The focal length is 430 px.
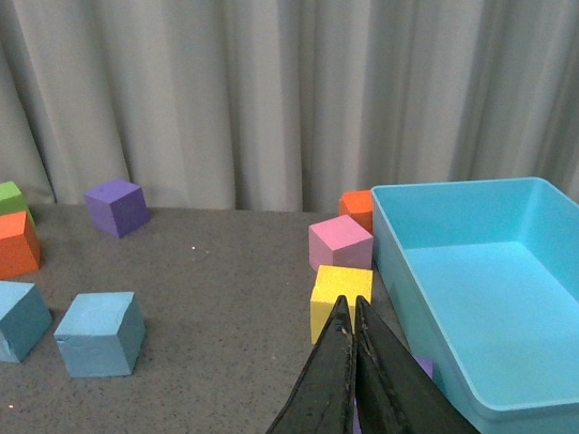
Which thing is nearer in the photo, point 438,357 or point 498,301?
point 438,357

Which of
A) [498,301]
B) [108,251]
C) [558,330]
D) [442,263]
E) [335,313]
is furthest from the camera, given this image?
[108,251]

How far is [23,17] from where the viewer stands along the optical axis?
55.1cm

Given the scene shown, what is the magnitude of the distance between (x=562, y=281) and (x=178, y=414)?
46.4 centimetres

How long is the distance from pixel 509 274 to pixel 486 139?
236 millimetres

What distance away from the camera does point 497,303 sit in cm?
49.3

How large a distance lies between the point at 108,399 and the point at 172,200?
14.41 inches

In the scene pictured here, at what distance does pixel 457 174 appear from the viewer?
668 mm

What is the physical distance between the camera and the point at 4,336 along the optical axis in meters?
0.422

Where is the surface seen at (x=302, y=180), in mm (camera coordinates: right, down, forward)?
(22, -61, 704)

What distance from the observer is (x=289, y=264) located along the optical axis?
0.572 meters

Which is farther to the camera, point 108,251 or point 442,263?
point 108,251

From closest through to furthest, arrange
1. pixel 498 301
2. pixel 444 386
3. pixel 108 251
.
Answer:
pixel 444 386
pixel 498 301
pixel 108 251

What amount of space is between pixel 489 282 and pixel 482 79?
0.295 meters

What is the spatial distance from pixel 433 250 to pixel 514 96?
0.262 metres

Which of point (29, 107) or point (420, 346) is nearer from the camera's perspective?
point (420, 346)

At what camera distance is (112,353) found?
15.98 inches

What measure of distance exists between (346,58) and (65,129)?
423mm

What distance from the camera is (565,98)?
0.597 meters

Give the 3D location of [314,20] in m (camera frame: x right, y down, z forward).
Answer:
(0.035, -0.274, 0.587)

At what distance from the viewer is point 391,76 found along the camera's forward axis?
62.4 centimetres

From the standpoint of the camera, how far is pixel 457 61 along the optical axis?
1.844ft

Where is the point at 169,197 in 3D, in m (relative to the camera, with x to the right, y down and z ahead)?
(-0.197, -0.033, 0.709)
